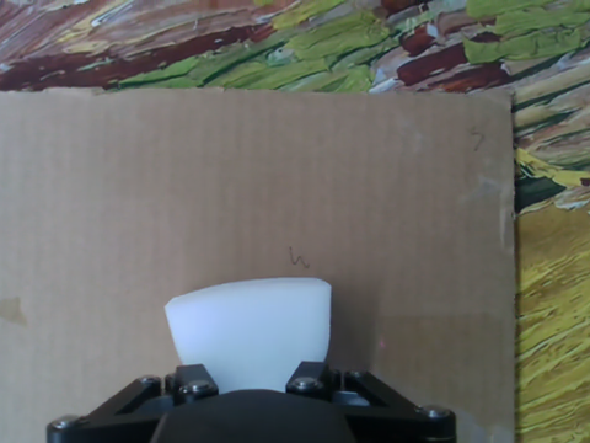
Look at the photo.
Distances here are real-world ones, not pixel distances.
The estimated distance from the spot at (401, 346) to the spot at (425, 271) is 4 centimetres.
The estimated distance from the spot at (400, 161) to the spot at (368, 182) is 2 centimetres.
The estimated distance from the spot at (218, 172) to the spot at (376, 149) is 8 centimetres.
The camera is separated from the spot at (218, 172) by 27 centimetres.
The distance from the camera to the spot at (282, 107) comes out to 27 centimetres.
